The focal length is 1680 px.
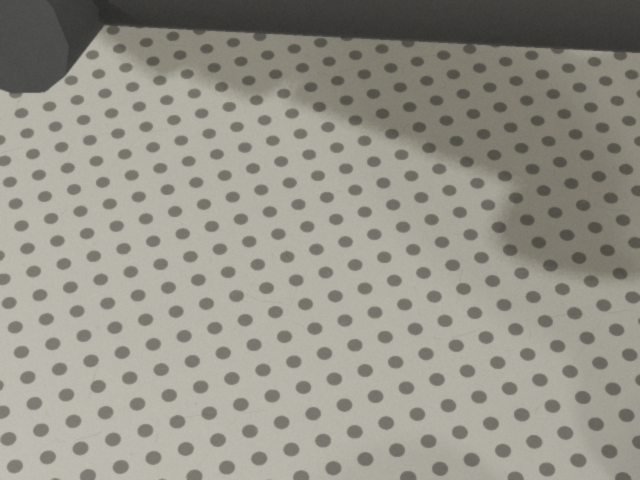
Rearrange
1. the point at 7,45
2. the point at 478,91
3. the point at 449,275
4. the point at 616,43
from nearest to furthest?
the point at 616,43, the point at 7,45, the point at 449,275, the point at 478,91

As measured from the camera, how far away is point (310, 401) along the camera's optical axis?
33.47 inches

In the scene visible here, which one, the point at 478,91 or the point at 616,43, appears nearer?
the point at 616,43

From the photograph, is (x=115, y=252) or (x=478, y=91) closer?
(x=115, y=252)

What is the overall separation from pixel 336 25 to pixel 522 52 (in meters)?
0.430

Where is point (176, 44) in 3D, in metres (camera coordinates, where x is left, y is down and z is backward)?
(0.086, -0.118, -1.008)

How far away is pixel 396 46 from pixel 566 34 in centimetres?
44.3

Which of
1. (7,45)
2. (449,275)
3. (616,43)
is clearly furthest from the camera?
(449,275)

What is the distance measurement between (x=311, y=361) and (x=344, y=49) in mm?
225

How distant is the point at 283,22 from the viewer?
0.593 m

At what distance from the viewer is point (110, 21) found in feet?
2.018

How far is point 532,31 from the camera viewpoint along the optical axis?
0.568 m

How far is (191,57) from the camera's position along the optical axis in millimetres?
1001

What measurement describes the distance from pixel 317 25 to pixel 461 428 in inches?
12.18

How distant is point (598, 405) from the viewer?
846 mm

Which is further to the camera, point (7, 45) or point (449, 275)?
point (449, 275)

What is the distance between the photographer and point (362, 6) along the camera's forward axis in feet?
1.890

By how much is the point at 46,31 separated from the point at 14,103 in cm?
39.3

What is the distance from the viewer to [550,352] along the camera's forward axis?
867 millimetres

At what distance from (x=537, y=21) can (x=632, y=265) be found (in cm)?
36.2

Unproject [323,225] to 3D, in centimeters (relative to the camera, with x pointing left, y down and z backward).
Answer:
(-0.2, -0.8, -92.1)

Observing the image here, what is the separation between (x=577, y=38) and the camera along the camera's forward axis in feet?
1.859

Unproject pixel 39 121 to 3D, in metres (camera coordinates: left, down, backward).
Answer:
(0.162, -0.069, -0.971)
